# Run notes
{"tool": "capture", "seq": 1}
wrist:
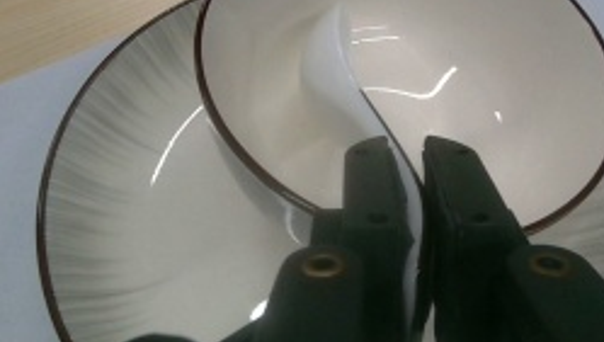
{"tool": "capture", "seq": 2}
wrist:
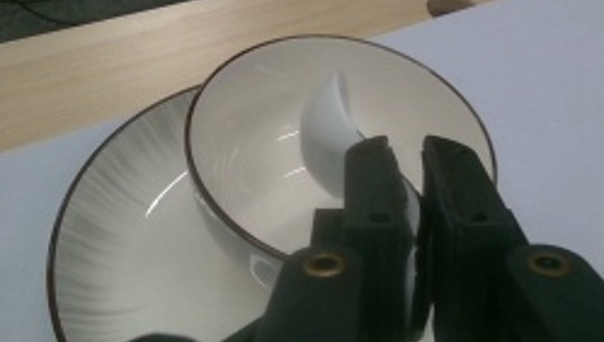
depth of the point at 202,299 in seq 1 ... 0.172 meters.
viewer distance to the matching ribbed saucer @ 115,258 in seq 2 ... 0.221 meters.
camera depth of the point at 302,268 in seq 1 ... 0.073 meters.
